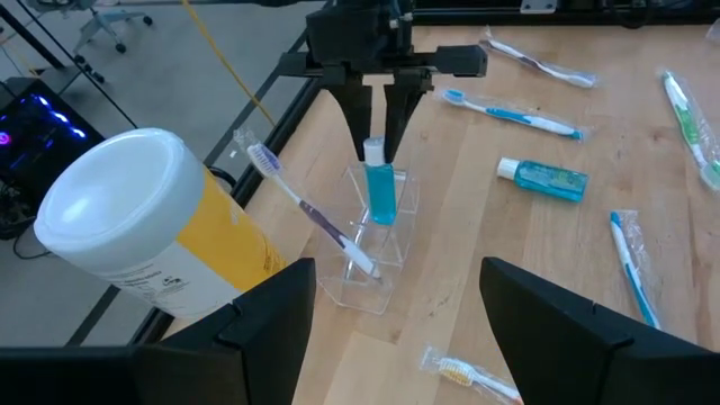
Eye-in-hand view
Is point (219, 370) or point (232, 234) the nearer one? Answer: That's point (219, 370).
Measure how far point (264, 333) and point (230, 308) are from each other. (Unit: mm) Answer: About 10 mm.
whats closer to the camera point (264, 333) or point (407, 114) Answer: Point (264, 333), by the look of it.
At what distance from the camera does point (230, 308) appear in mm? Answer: 73 mm, roughly.
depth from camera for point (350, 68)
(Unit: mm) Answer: The camera is 310 mm from point (350, 68).
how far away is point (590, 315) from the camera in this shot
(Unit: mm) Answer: I'd estimate 69 mm.
